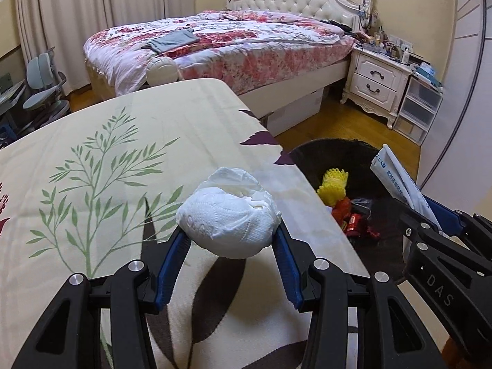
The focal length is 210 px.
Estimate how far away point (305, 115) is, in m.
1.390
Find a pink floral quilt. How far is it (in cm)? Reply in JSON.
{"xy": [227, 40], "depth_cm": 71.8}
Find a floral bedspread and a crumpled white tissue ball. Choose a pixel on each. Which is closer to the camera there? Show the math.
Floral bedspread: at (89, 165), depth ≈ 21.3 cm
Crumpled white tissue ball: at (227, 220), depth ≈ 9.1 cm
Comparison: 9.1 < 21.3
Closer: crumpled white tissue ball
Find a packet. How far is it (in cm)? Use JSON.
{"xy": [397, 182], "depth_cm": 12.0}
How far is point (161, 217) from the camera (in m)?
0.165
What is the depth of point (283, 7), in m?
1.776
